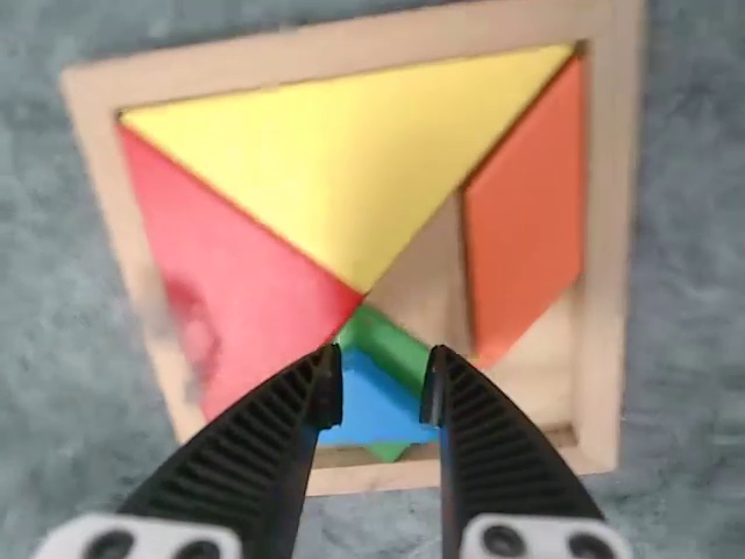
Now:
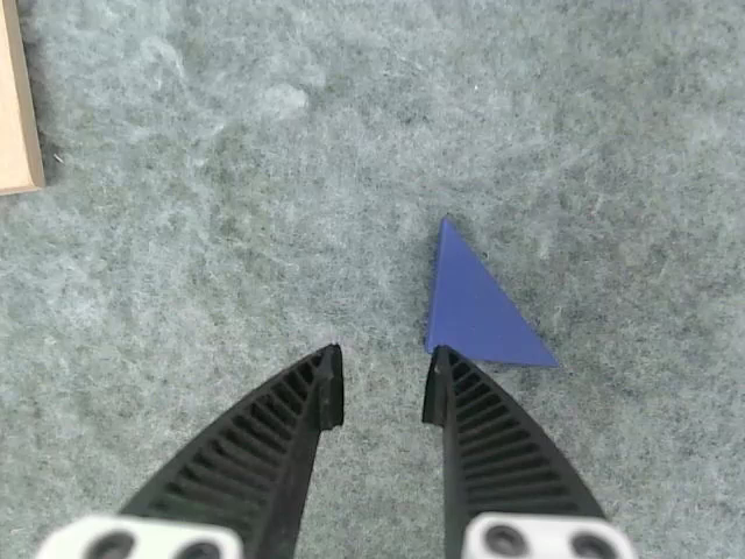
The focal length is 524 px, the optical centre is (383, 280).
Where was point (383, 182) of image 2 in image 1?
out of view
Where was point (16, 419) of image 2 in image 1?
out of view
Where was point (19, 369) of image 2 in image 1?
out of view
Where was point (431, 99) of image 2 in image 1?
out of view
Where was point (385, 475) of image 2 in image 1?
out of view
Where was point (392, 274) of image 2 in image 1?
out of view
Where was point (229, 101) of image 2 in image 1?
out of view
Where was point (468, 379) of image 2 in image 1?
on the gripper
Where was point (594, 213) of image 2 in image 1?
out of view
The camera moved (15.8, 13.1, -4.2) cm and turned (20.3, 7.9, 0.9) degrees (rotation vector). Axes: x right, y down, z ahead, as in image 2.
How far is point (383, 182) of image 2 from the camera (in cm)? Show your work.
In image 1: out of view, so can't triangulate
Estimated depth: about 18.5 cm
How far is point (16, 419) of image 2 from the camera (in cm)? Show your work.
In image 1: out of view, so can't triangulate
Estimated depth: about 17.8 cm
